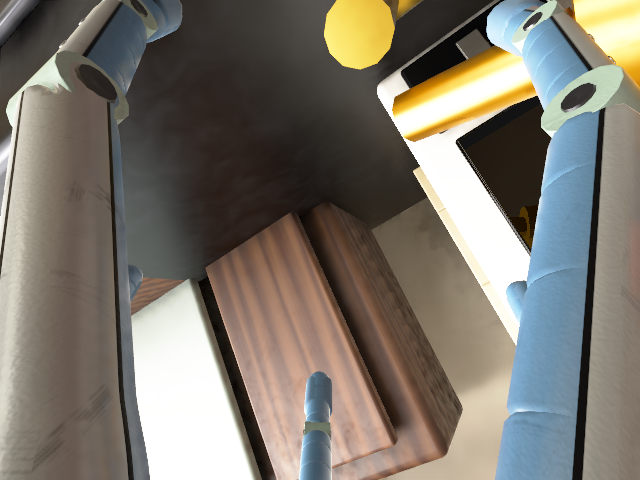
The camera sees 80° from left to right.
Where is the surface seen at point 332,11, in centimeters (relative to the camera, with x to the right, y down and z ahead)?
(0.8, -14.0, 23.4)

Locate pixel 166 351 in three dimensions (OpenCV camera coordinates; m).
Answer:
(-0.392, 0.285, 0.978)

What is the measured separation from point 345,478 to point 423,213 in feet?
2.647

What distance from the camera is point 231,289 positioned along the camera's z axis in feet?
3.015

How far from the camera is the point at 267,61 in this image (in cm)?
47.3

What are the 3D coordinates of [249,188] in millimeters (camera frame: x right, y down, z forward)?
(-132, -96, 717)

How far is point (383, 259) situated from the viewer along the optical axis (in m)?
1.110

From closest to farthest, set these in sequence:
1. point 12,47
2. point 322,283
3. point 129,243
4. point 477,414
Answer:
1. point 12,47
2. point 129,243
3. point 322,283
4. point 477,414

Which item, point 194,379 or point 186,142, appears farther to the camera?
point 194,379

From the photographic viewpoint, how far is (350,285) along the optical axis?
33.26 inches

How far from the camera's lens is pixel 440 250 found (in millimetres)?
1230

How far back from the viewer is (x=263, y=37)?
0.440m

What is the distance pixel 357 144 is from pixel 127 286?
715mm

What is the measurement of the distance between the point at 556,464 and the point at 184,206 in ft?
2.301

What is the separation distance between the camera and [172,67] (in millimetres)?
426

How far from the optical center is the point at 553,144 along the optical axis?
0.064 m

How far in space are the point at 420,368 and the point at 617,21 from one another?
791 mm

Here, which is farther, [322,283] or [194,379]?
[194,379]

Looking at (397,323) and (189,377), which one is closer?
(397,323)

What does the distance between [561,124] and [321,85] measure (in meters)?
0.527

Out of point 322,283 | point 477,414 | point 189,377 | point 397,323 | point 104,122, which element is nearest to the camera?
point 104,122

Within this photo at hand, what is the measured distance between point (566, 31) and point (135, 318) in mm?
1137

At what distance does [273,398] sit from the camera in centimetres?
83.0
